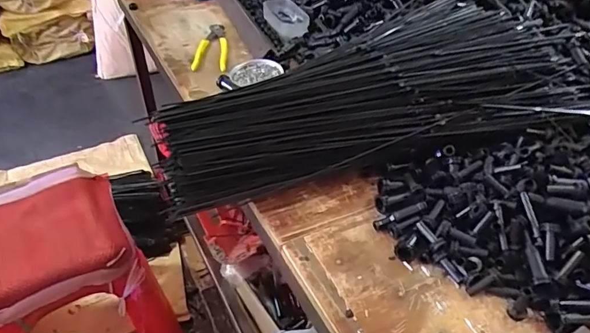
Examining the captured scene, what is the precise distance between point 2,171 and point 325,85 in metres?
1.478

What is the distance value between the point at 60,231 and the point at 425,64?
0.721 meters

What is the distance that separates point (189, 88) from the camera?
79.0 cm

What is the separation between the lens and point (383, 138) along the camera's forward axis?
1.906ft

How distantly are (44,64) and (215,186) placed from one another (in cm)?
198.1

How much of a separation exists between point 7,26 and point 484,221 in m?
2.161

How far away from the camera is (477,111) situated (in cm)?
59.8

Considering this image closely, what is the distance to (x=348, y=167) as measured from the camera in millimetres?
596

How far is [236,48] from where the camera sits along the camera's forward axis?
0.865m

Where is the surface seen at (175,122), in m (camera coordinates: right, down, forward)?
(-0.149, -0.054, 0.562)

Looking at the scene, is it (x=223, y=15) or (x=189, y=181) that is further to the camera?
(x=223, y=15)

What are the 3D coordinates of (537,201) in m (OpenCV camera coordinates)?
(0.263, 0.038, 0.512)

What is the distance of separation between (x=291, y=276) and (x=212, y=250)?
0.504 metres

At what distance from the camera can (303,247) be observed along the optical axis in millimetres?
529

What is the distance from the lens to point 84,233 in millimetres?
861

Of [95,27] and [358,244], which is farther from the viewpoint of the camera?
[95,27]

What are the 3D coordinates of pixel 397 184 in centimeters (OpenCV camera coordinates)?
(12.9, 2.3, 58.7)

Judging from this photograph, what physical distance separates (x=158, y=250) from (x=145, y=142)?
1.754 ft

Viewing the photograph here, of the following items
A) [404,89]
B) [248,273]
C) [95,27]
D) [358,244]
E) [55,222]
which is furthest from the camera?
[95,27]

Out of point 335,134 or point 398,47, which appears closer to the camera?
point 335,134

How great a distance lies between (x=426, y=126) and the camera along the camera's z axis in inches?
23.17

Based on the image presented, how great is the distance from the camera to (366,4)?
2.816 ft

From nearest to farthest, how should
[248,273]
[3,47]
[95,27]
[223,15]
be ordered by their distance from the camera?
[223,15]
[248,273]
[3,47]
[95,27]
